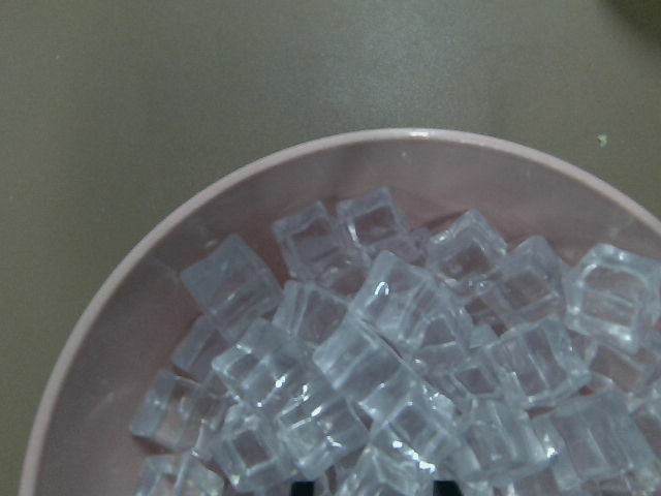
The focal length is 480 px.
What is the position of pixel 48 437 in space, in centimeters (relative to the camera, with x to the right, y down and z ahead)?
(-7.2, 4.9, 12.1)

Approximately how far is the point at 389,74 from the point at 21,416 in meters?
0.241

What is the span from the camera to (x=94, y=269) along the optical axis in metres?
0.229

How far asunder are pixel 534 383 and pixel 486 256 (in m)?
0.045

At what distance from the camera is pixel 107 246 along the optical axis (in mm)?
231

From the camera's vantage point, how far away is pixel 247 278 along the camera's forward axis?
6.39 inches

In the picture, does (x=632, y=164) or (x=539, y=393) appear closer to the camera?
(x=539, y=393)

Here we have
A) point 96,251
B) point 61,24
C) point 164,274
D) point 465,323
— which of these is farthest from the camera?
point 61,24

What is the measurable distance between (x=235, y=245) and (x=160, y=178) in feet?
0.327

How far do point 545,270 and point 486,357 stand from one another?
3.6 centimetres

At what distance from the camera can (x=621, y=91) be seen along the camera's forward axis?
0.249 metres

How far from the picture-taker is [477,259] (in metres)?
0.169

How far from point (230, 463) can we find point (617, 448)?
0.406 ft

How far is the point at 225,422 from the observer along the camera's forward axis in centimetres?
16.5

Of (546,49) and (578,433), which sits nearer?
(578,433)

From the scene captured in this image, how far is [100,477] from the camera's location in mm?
142

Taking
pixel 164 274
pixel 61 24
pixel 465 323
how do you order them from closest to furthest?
1. pixel 164 274
2. pixel 465 323
3. pixel 61 24

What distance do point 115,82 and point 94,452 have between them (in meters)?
0.184

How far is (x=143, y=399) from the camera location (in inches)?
6.34

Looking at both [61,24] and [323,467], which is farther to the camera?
[61,24]

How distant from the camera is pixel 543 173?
5.53 inches

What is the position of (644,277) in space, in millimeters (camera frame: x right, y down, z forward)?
(94, 9, 144)

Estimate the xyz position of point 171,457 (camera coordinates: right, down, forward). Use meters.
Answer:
(-0.054, 0.071, 0.160)
